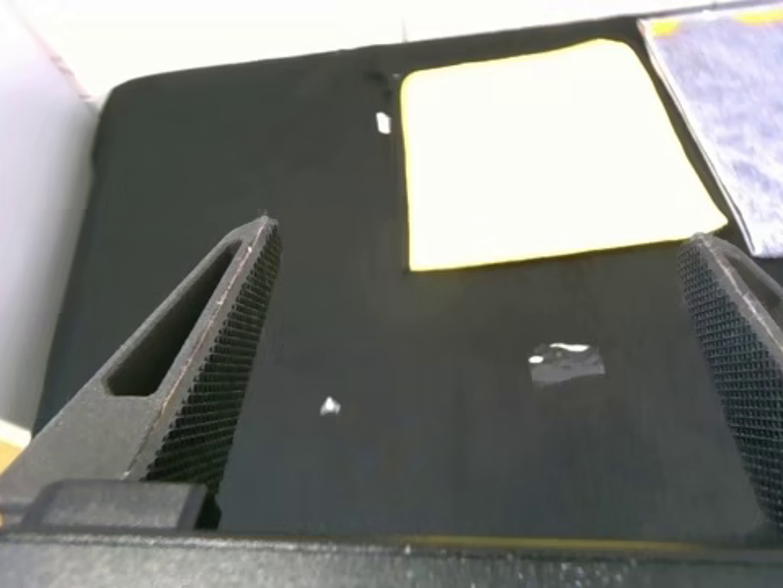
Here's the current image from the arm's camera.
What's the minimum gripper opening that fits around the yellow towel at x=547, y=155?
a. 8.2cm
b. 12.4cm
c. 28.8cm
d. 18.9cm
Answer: c
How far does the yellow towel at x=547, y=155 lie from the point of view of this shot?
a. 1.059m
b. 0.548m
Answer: b
